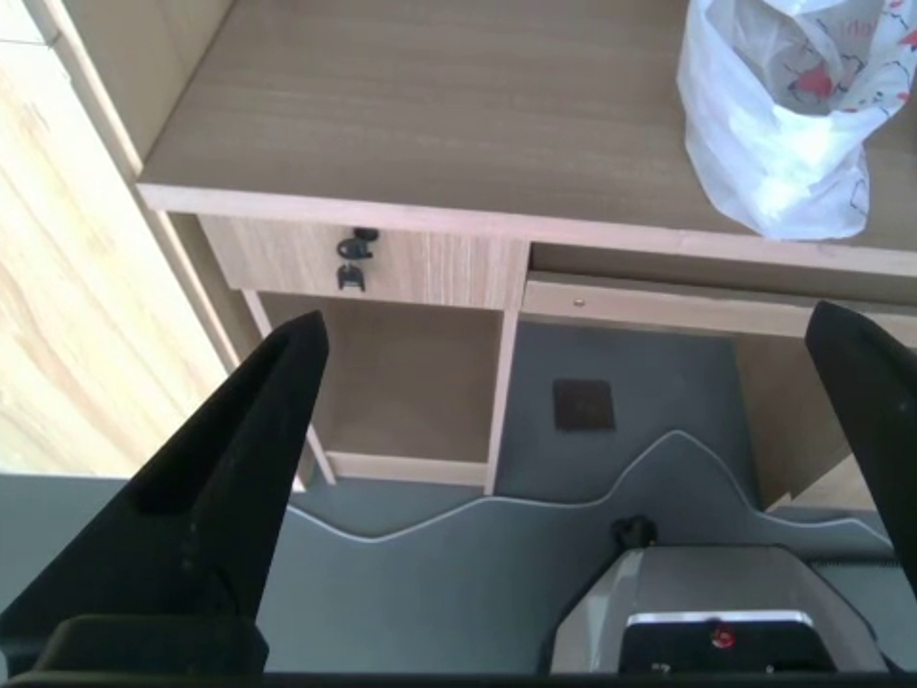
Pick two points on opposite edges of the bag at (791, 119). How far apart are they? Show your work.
True size: about 15.2 cm
Edges: (686, 119), (887, 119)
Apparent size = 887 - 686 = 201 px
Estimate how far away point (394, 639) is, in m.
0.989
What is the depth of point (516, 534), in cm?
109.1
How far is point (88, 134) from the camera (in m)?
0.462
